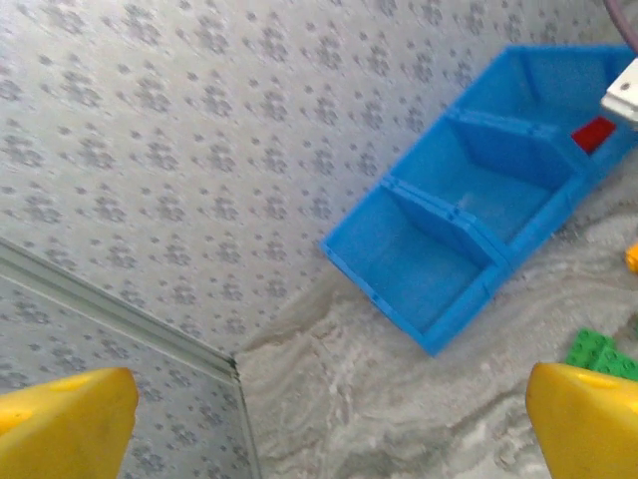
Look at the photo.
Q1. Quick one: depth of the surface at (39, 316) (centimeters)? Digits only.
A1. 54.6

Q2. Quick one: depth of the surface at (176, 441) (centimeters)? Digits only.
A2. 58.4

Q3. Quick one: depth of the surface at (23, 386) (centimeters)? Digits only.
A3. 45.8

Q4. Quick one: depth of the surface at (26, 403) (centimeters)? Digits only.
A4. 7.2

Q5. Quick one: depth of the surface at (418, 177) (centimeters)? Digits only.
A5. 65.7

